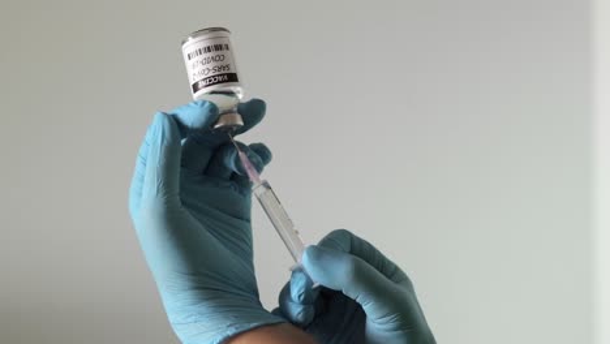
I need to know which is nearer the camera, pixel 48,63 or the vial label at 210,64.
the vial label at 210,64
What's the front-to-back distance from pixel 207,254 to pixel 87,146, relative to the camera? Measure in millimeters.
~167 millimeters
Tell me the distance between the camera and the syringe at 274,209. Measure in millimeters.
~463 millimeters
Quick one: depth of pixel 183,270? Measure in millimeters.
~442 millimeters
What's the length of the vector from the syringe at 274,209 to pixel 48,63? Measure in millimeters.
~222 millimeters
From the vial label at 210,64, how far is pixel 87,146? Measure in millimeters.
~204 millimeters
